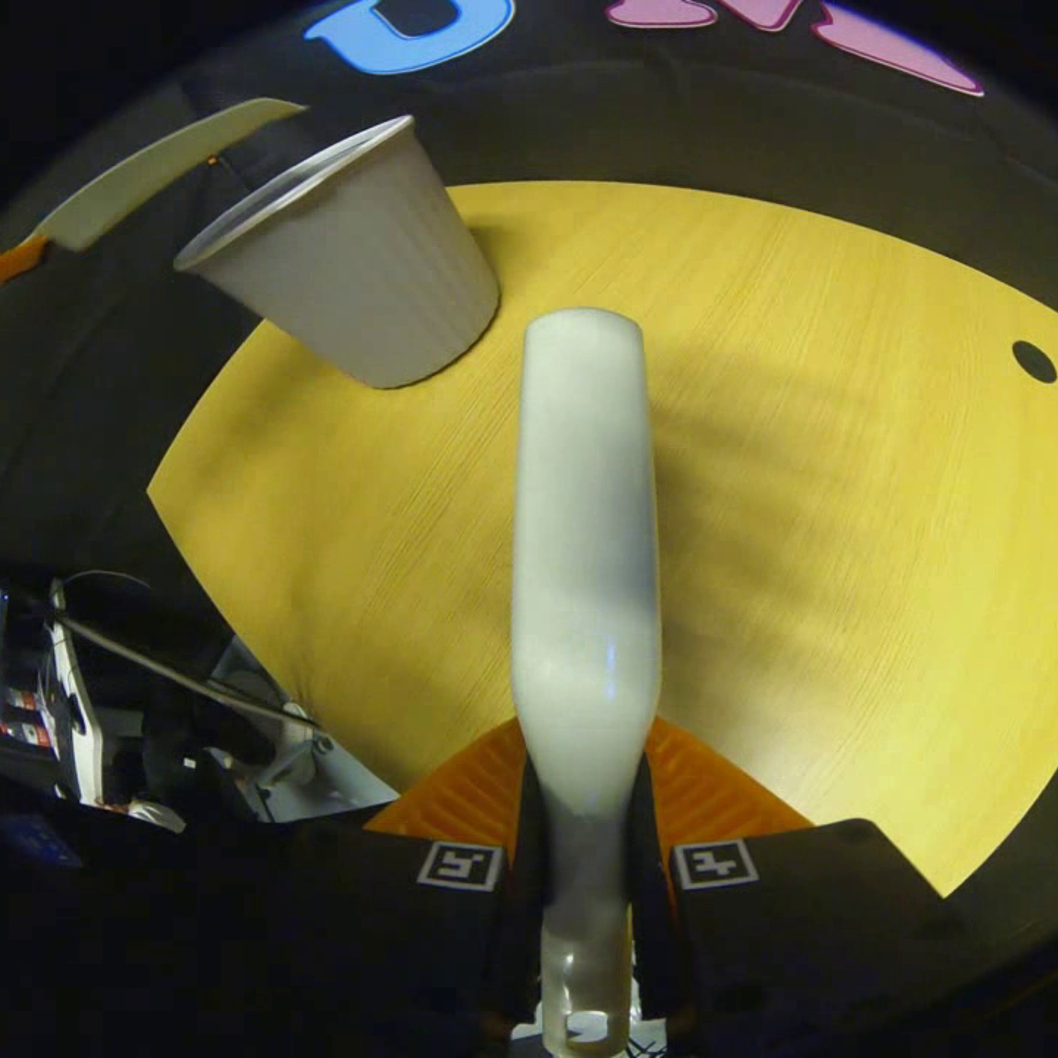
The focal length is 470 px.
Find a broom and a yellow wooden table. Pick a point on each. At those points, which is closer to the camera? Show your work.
Broom: at (585, 515), depth ≈ 9.6 cm
Yellow wooden table: at (882, 515), depth ≈ 22.6 cm
Comparison: 9.6 < 22.6
Answer: broom
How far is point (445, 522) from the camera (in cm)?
28.5
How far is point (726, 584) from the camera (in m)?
0.242
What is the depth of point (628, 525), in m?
0.097
